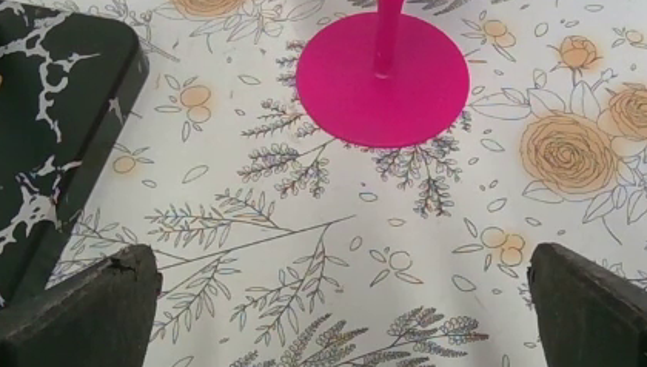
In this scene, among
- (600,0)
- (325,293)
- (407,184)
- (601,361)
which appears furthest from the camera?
(600,0)

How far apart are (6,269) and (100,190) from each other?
49 millimetres

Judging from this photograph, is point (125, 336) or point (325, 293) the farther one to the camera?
point (325, 293)

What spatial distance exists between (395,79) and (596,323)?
0.19 m

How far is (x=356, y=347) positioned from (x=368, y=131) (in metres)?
0.09

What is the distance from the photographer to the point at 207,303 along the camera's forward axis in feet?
0.78

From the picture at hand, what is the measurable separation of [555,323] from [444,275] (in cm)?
10.8

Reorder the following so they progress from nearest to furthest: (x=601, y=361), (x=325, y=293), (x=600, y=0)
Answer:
1. (x=601, y=361)
2. (x=325, y=293)
3. (x=600, y=0)

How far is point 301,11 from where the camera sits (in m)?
0.31

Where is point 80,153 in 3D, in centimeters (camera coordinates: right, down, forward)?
(-9.0, -1.1, 25.1)

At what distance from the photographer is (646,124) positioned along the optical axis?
276 mm

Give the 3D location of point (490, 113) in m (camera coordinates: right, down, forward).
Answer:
(0.071, -0.030, 0.280)

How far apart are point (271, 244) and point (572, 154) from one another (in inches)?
4.99

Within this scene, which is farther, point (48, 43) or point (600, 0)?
point (600, 0)

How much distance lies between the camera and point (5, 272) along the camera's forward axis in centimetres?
22.6

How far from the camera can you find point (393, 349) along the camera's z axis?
229mm

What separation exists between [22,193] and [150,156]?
5.1 centimetres

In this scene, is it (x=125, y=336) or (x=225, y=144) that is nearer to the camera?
(x=125, y=336)

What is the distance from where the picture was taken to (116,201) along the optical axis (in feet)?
0.85

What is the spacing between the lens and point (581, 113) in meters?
0.28

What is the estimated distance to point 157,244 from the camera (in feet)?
0.82

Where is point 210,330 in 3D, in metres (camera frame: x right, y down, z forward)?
(-0.039, 0.051, 0.234)

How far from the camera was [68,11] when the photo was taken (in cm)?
28.6
